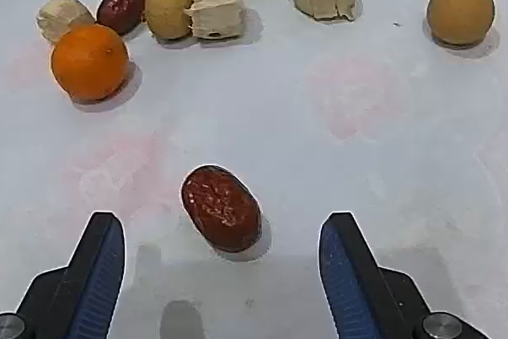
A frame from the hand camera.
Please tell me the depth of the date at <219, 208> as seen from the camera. 5.9 inches
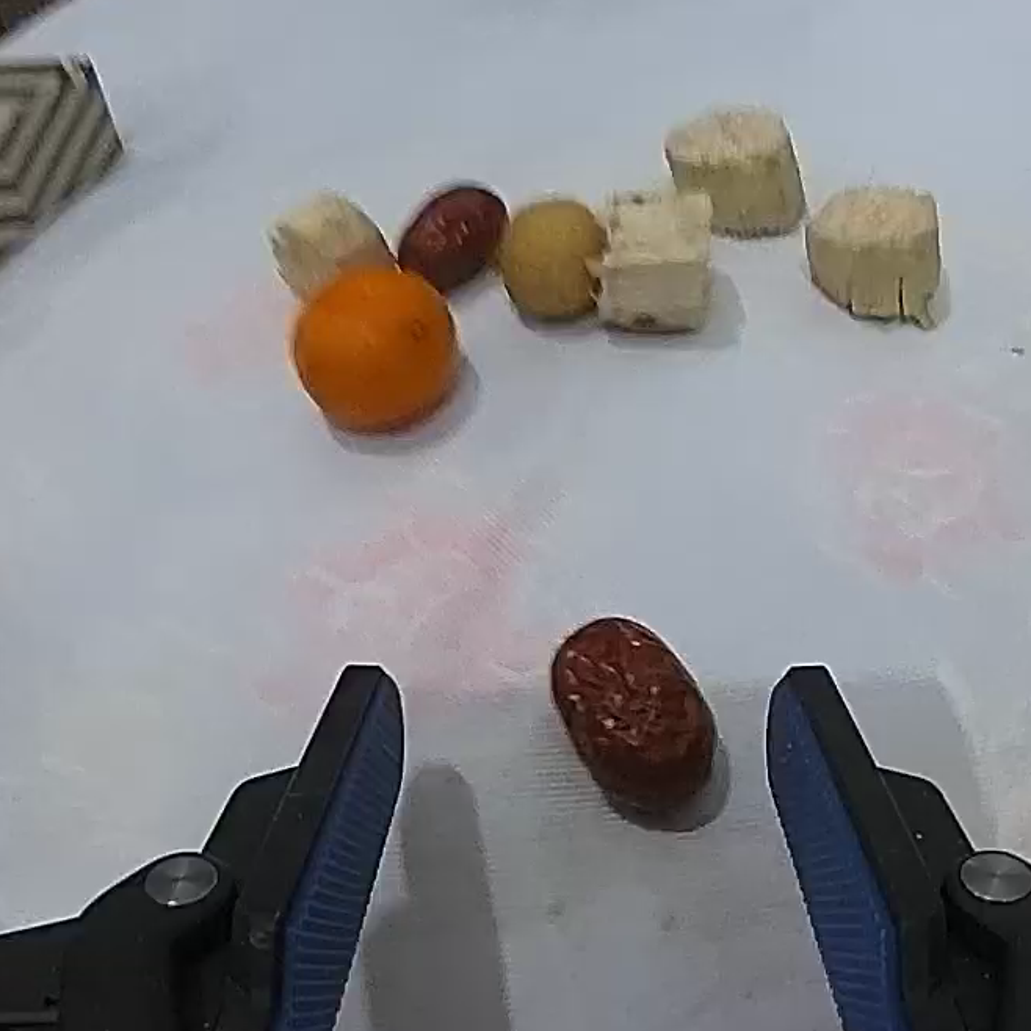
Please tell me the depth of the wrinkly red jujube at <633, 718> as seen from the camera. 5.0 inches
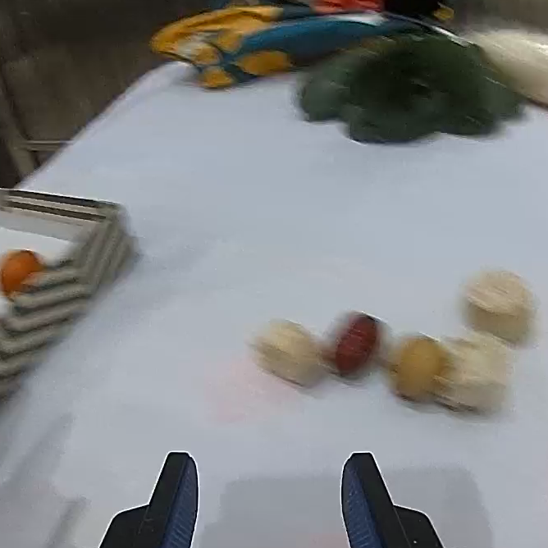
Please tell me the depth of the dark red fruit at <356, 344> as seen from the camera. 7.9 inches
